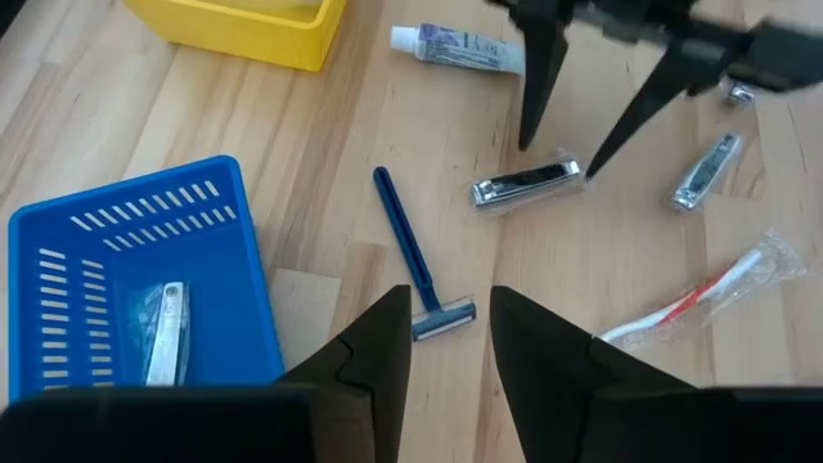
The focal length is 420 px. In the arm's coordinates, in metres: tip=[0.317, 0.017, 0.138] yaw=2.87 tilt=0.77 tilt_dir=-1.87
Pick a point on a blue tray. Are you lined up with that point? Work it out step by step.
Blue tray: at (135, 290)
Going straight down, the gripper lands at: (427, 370)
Error right in the image ≈ -0.175 m
Error up in the image ≈ 0.045 m
Image right, in the arm's axes = (cos(yaw), sin(yaw)) = (cos(2.87), sin(2.87)) = (-0.963, 0.268)
Image up, in the arm's axes = (-sin(yaw), cos(yaw)) = (-0.268, -0.963)
Move = error right · image right + error up · image up = -0.175 · (-0.963, 0.268) + 0.045 · (-0.268, -0.963) = (0.156, -0.090) m
Target = tip + move = (0.317, 0.017) + (0.156, -0.090) = (0.473, -0.073) m
Distance to move = √(0.156² + (-0.090)²) = 0.180 m
Lined up (within 0.02 m)? 0.180 ≥ 0.02, so no
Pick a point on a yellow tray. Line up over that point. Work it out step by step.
Yellow tray: at (238, 26)
Going straight down, the gripper lands at: (427, 370)
Error right in the image ≈ -0.125 m
Error up in the image ≈ 0.211 m
Image right, in the arm's axes = (cos(yaw), sin(yaw)) = (cos(2.87), sin(2.87)) = (-0.963, 0.268)
Image up, in the arm's axes = (-sin(yaw), cos(yaw)) = (-0.268, -0.963)
Move = error right · image right + error up · image up = -0.125 · (-0.963, 0.268) + 0.211 · (-0.268, -0.963) = (0.064, -0.237) m
Target = tip + move = (0.317, 0.017) + (0.064, -0.237) = (0.381, -0.220) m
Distance to move = √(0.064² + (-0.237)²) = 0.245 m
Lined up before moving (within 0.02 m)? 0.245 ≥ 0.02, so no
